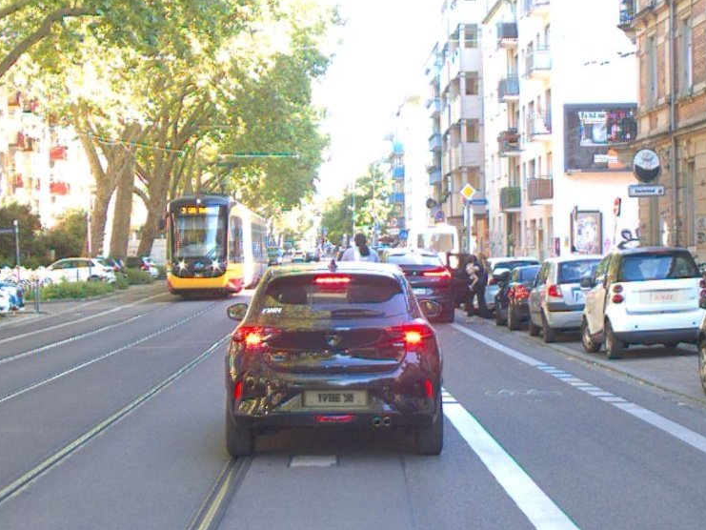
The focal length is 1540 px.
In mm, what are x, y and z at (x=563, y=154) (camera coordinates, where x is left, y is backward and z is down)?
(-8969, -65288, -4464)

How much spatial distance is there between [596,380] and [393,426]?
310 inches

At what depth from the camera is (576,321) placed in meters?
27.2

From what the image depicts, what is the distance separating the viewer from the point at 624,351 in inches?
891

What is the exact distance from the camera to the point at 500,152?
75.9 metres

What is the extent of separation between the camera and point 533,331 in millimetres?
30145

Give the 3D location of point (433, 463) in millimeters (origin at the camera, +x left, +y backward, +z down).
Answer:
(-606, -11455, 1409)

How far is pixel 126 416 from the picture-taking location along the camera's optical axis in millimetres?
15090

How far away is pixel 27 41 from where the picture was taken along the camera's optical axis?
50.6m

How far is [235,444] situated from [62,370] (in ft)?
33.2

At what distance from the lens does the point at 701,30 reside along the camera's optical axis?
4129 centimetres

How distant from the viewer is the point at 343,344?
443 inches

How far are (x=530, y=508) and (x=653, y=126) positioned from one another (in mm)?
38706

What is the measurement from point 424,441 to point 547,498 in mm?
2145

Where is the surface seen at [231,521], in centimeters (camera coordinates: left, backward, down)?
(70, -891, 141)

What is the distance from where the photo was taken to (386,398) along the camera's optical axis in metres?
11.3
